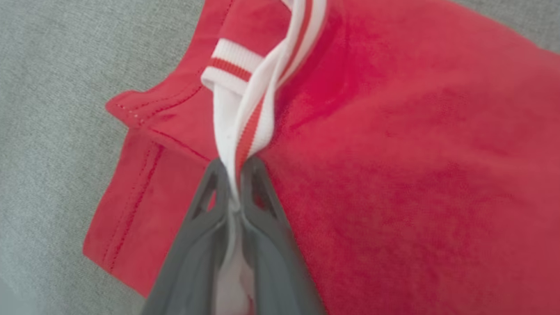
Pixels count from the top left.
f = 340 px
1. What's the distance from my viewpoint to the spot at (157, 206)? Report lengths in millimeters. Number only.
149
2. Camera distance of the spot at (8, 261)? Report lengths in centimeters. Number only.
18.0
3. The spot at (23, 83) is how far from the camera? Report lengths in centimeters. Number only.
20.7
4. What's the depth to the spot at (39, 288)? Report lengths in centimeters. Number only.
16.8
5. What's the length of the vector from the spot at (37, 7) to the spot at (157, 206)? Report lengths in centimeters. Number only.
18.3
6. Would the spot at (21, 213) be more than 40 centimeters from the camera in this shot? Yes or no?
no
